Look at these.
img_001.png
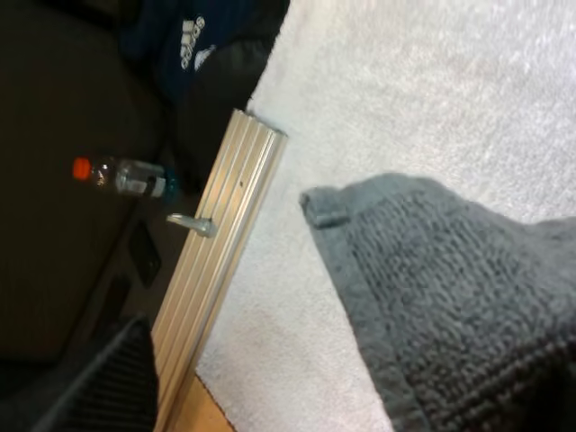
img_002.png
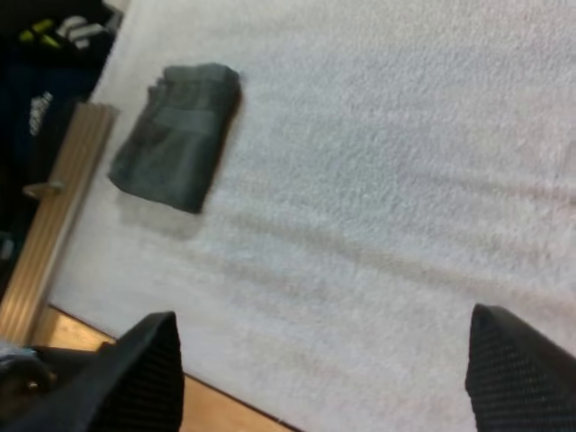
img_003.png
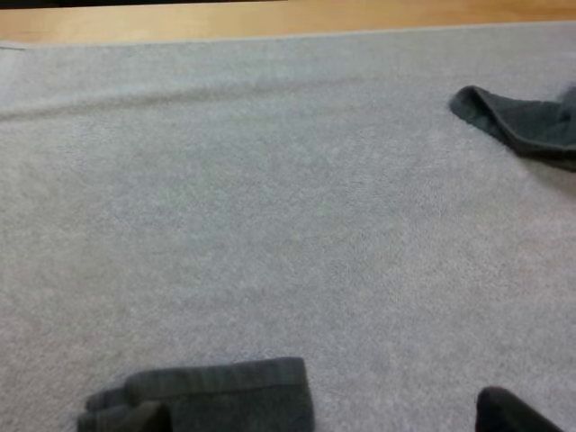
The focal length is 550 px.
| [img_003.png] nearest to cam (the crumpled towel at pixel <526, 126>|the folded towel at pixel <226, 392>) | The folded towel. |
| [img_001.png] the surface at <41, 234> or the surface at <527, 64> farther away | The surface at <41, 234>. |
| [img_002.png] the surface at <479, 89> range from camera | 0.398 m. |
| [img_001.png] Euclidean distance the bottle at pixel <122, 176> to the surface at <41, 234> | 0.238 m. |
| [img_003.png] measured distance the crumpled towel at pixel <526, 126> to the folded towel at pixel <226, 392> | 0.277 m. |
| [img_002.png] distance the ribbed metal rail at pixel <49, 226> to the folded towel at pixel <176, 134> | 0.246 m. |
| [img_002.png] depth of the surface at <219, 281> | 0.514 m. |
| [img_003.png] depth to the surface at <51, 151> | 0.367 m. |
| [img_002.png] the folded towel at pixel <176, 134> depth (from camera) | 0.569 m. |
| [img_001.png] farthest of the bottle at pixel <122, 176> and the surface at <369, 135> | The bottle at pixel <122, 176>. |
